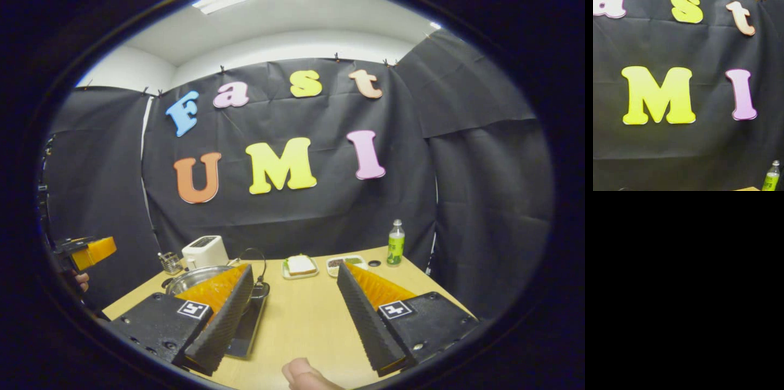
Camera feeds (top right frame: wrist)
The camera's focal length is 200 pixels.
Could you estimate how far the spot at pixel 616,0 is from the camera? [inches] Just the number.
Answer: 35.1
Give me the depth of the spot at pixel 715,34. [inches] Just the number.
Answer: 41.6
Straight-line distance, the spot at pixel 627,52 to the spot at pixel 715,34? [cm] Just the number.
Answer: 50.7
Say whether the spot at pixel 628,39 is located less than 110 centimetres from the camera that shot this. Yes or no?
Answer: yes
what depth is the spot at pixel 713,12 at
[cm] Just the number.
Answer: 110.9
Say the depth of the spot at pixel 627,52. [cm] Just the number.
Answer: 85.7
